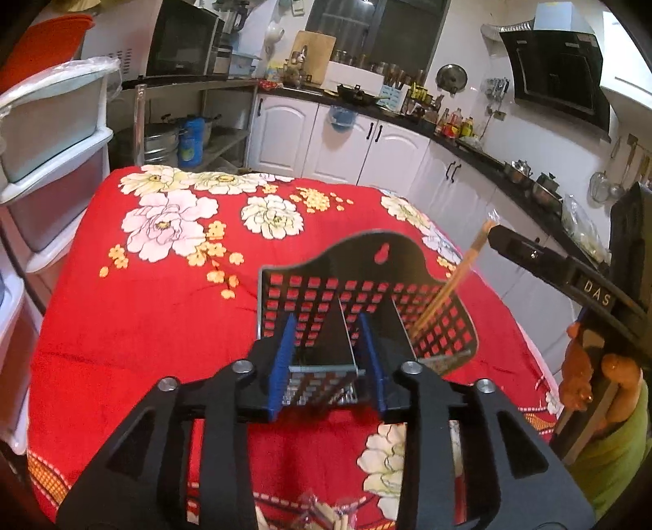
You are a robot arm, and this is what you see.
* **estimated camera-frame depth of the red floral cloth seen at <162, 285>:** 0.265 meters
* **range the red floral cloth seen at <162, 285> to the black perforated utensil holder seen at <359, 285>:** 0.238 meters
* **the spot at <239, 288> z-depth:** 0.297 meters
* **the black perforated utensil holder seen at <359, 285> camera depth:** 0.202 meters
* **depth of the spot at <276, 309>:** 0.202 meters
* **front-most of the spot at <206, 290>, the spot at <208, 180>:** The spot at <206, 290>
